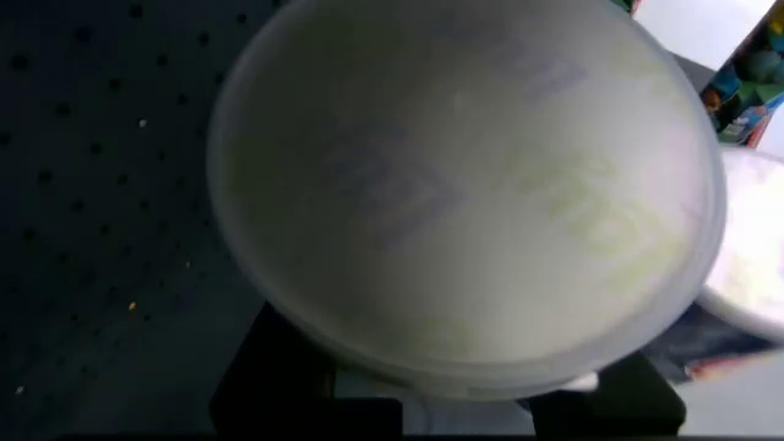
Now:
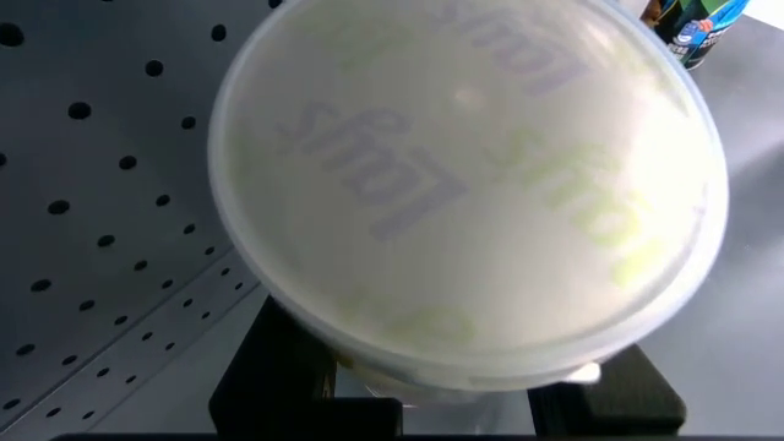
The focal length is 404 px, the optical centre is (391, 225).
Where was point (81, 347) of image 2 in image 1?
[186, 235]
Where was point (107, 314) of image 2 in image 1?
[203, 213]
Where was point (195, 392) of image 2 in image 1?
[245, 288]
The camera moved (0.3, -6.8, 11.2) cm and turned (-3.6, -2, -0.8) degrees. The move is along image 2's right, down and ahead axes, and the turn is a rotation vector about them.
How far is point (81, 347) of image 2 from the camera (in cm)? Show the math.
Match in image 1: (186, 235)
Lens distortion: small
With the camera's turn undone = (186, 235) rotated by (3.6, 2, 0.8) degrees = (203, 207)
Shift in y = 207 - 347 = -140 px
Pixels from centre = 207 - 225 = -18 px
Depth = (focal length * move down - pixels from centre * move ahead) / shift = (404 * (-6.8) - (-18) * 11.2) / (-140) = (-2747.2 - (-201.6)) / (-140) = -2545.6 / (-140) = 18.2 cm
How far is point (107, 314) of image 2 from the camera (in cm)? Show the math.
Match in image 1: (203, 213)
Lens distortion: small
With the camera's turn undone = (203, 213) rotated by (3.6, 2, 0.8) degrees = (220, 185)
Shift in y = 185 - 314 = -129 px
Pixels from centre = 185 - 225 = -40 px
Depth = (focal length * move down - pixels from centre * move ahead) / shift = (404 * (-6.8) - (-40) * 11.2) / (-129) = (-2747.2 - (-448)) / (-129) = -2299.2 / (-129) = 17.8 cm
